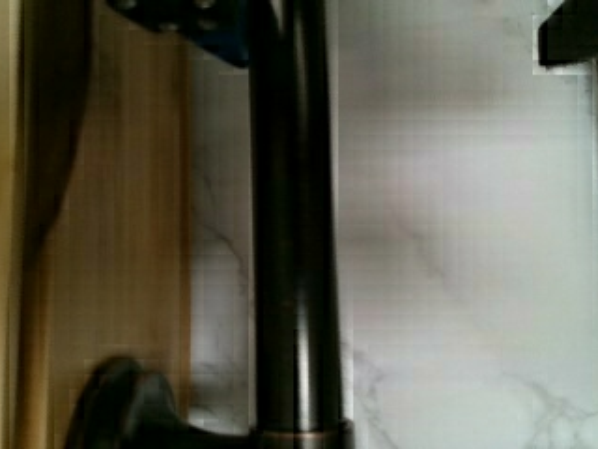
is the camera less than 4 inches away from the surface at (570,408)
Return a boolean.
False
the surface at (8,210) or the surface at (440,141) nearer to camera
The surface at (8,210)
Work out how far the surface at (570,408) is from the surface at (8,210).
Roughly 7.8 inches
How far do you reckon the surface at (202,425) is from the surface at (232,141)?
Roughly 4.4 inches
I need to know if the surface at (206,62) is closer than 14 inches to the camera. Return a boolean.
True
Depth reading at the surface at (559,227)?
Roughly 8.6 inches
